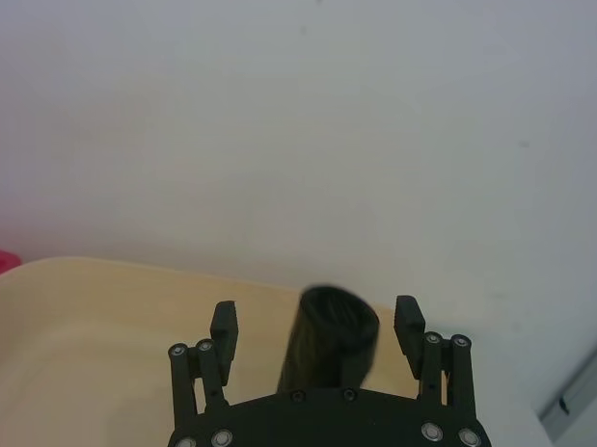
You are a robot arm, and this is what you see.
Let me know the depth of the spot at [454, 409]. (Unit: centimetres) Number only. 10.6
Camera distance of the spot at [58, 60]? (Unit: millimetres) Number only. 293
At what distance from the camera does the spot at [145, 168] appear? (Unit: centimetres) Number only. 33.9
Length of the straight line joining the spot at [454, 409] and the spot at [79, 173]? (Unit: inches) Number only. 13.8
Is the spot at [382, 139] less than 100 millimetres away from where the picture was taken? nope
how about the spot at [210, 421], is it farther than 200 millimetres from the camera nope
